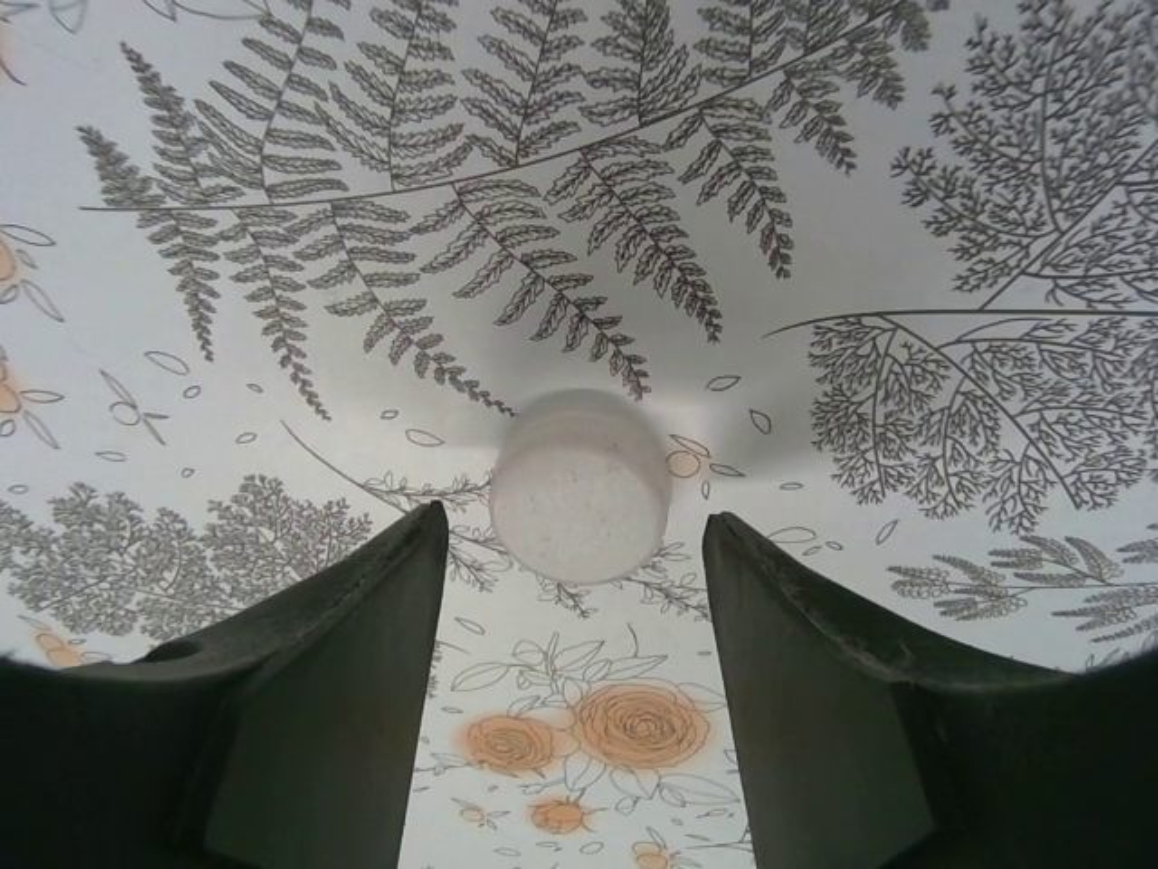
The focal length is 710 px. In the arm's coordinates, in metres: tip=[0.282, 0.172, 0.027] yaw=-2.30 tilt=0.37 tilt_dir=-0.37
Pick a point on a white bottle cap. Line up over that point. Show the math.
White bottle cap: pixel (581, 489)
Spot straight below the gripper: (575, 516)
Gap right in the image ≈ 0.002 m
Gap up in the image ≈ 0.007 m
Image right, in the arm's axes = (cos(yaw), sin(yaw)) = (cos(-2.30), sin(-2.30)) = (-0.666, -0.746)
Image up, in the arm's axes = (-sin(yaw), cos(yaw)) = (0.746, -0.666)
Move = gap right × image right + gap up × image up = 0.002 × (-0.666, -0.746) + 0.007 × (0.746, -0.666) = (0.004, -0.006) m
Target = tip + move = (0.282, 0.172) + (0.004, -0.006) = (0.286, 0.166) m
Length of the move = √(0.004² + (-0.006)²) = 0.007 m
Lined up before moving (within 0.02 m)? 0.007 < 0.02, so yes
